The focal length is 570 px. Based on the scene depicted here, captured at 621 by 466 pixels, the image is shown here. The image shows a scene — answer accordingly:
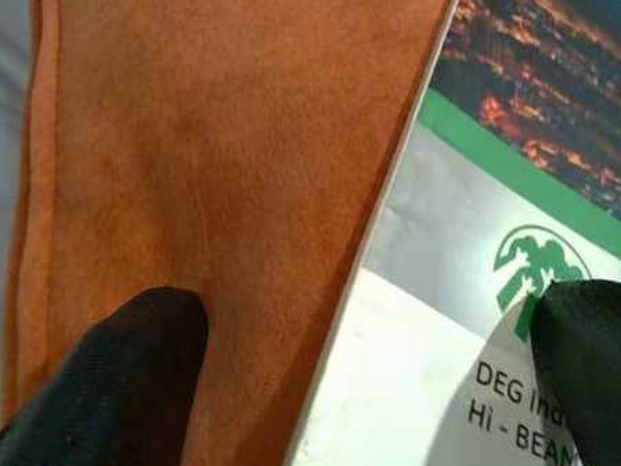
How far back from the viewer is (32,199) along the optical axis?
0.124 meters

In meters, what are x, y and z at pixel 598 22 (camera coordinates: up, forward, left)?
(0.058, 0.154, -0.080)

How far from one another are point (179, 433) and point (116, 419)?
2.4cm

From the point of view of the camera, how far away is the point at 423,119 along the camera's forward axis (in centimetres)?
11.2

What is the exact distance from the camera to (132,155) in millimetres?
121

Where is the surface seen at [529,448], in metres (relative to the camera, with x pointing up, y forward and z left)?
(-0.038, 0.095, -0.039)

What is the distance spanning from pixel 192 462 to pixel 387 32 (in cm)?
9.6

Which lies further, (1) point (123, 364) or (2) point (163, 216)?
(2) point (163, 216)

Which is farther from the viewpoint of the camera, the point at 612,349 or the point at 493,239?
the point at 493,239

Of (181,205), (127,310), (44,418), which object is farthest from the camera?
(181,205)

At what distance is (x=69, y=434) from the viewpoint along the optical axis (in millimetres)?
61

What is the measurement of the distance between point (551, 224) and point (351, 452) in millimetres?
67

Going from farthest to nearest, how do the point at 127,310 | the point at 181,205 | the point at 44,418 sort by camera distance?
the point at 181,205
the point at 127,310
the point at 44,418

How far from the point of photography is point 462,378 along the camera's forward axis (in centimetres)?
9.6

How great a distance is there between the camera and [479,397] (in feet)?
0.314

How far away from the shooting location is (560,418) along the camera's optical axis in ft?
0.327

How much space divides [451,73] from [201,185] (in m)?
0.058

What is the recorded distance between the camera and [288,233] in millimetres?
104

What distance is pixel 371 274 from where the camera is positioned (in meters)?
0.094

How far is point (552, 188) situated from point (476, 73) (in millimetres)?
30

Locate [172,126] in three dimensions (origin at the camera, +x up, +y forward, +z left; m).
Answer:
(0.022, 0.120, 0.029)

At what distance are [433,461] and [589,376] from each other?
28 mm

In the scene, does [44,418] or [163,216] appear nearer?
[44,418]
